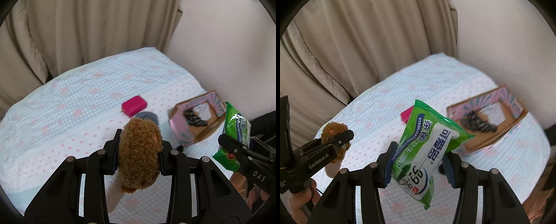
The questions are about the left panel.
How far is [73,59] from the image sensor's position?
1.903 ft

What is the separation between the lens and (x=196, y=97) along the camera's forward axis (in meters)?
0.47

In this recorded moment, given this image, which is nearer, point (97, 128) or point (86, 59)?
point (97, 128)

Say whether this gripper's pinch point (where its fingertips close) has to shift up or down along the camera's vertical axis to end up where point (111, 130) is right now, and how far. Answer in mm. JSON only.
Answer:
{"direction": "down", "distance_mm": 62}

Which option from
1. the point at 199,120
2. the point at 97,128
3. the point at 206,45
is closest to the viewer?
the point at 97,128

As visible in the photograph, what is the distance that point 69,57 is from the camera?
0.55 metres

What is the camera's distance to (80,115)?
0.45 metres

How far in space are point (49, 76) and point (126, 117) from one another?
2.233 feet

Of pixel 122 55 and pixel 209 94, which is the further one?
pixel 122 55

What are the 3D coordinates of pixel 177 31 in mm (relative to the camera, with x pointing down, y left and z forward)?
(-686, -367, 731)

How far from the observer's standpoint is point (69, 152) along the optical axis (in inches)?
13.64

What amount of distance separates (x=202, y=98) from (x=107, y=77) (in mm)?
545

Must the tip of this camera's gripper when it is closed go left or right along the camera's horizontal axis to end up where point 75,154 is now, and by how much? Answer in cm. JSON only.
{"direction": "left", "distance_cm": 24.9}

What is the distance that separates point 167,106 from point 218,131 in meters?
0.37

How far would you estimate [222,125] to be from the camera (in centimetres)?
52.4

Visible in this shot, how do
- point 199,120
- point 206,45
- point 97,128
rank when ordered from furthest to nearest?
point 206,45, point 199,120, point 97,128

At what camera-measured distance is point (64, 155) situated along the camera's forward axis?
332mm

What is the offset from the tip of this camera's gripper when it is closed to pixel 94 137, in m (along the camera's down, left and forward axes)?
(0.090, 0.171, 0.269)

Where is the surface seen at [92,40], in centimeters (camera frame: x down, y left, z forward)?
(-45.2, 30.2, 56.5)

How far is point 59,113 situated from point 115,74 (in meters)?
0.39

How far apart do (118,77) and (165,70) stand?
13.23 inches

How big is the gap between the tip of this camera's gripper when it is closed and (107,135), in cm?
31.6

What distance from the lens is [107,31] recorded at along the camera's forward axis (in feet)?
1.92

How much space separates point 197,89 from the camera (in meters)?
0.65

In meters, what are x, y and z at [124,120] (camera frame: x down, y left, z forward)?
(0.057, 0.053, 0.463)

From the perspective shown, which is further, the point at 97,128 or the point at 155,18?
the point at 155,18

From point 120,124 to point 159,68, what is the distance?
19.18 inches
